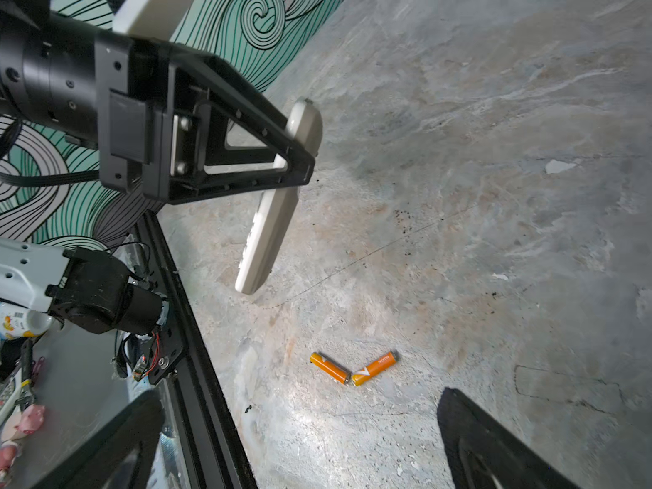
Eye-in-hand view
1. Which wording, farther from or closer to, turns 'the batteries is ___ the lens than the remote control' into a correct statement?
farther from
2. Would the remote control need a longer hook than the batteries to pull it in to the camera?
no
